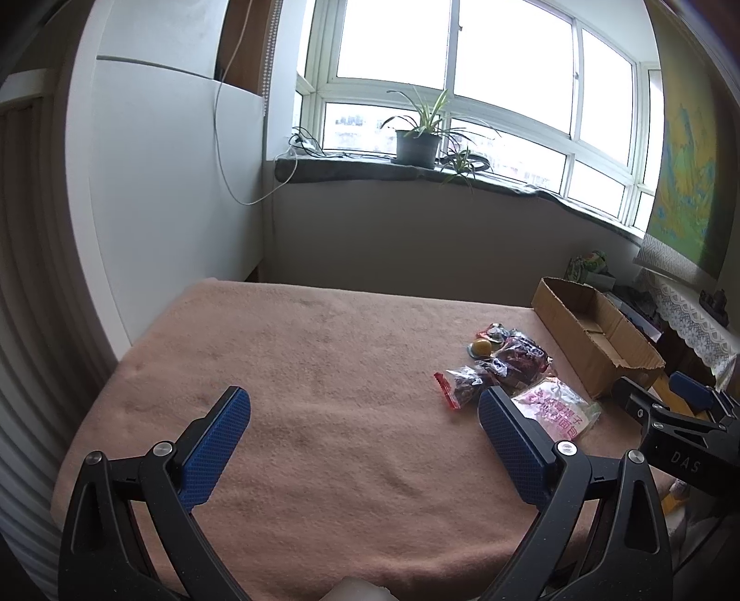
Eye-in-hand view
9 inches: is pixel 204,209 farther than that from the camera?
yes

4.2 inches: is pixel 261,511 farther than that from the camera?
yes

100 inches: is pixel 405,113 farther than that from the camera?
no

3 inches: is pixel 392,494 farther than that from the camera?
yes

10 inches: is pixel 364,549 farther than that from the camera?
no

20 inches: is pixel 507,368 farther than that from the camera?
no

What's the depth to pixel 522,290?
37.2 inches

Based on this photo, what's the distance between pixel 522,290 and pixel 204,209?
40.5 inches

